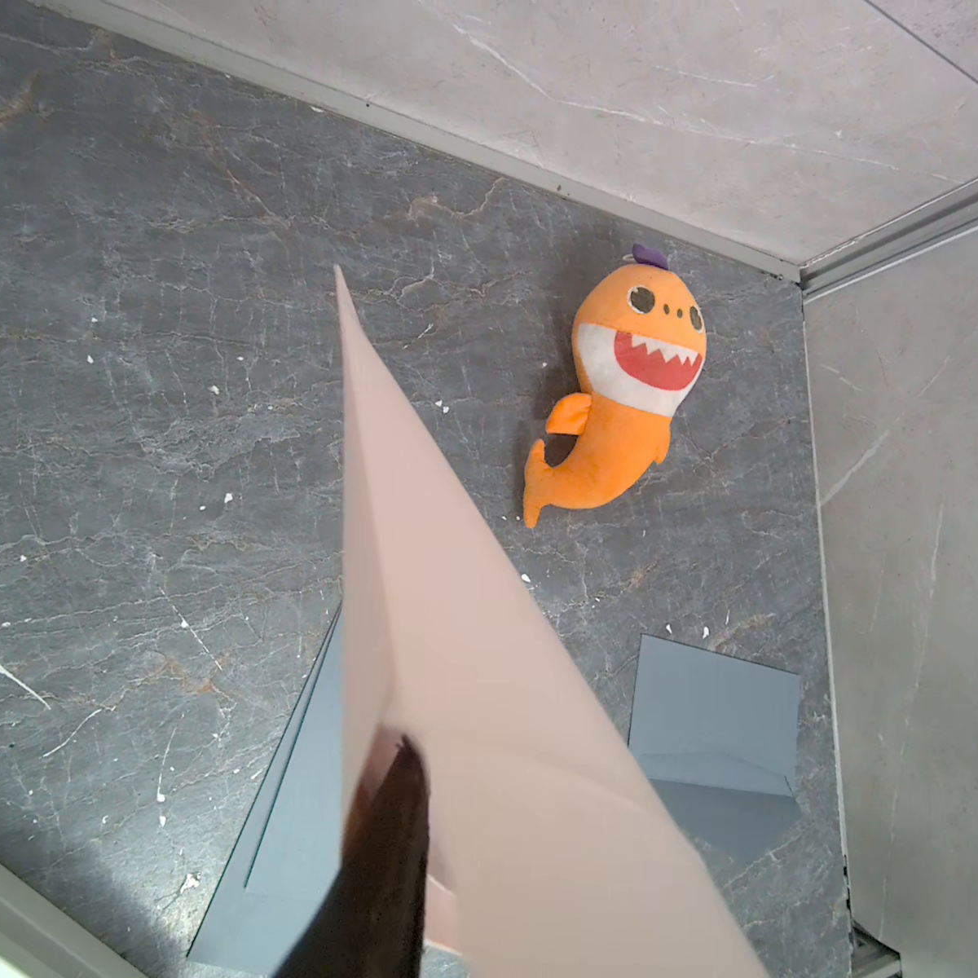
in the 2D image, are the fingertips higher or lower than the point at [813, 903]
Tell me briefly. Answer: The fingertips are higher in the 2D image.
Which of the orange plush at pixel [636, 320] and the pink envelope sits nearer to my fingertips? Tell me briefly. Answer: the pink envelope
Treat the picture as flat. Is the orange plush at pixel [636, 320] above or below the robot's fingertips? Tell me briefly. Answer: The orange plush at pixel [636, 320] appears above the robot's fingertips in the picture.
